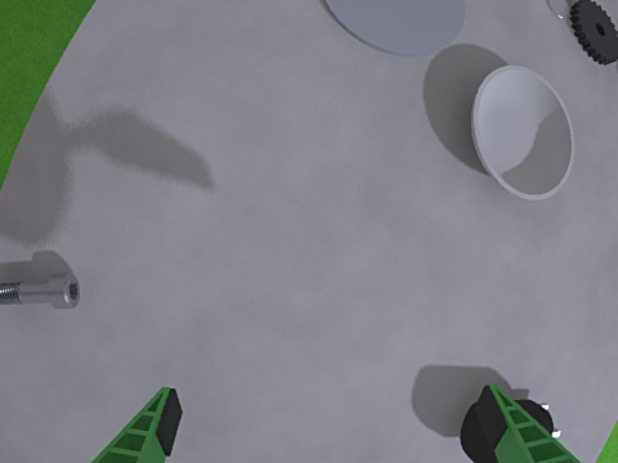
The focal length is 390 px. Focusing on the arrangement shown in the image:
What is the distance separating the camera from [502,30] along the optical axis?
0.216m

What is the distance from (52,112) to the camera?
174 millimetres

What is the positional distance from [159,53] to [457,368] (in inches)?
9.87

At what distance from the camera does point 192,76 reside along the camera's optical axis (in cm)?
18.6

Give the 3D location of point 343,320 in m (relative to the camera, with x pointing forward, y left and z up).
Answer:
(0.202, -0.018, -0.048)

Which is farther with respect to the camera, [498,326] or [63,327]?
[498,326]

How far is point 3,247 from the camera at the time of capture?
0.171 m

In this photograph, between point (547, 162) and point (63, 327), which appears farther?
point (547, 162)

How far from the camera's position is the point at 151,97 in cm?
18.3

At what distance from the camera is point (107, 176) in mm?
181

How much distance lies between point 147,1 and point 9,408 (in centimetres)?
25.7

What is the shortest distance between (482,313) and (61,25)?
108.8cm

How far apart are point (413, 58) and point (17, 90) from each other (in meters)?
1.000

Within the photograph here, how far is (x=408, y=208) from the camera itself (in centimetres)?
20.7

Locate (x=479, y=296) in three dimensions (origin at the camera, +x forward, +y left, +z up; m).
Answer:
(0.216, -0.103, -0.039)

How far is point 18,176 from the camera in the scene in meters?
0.171
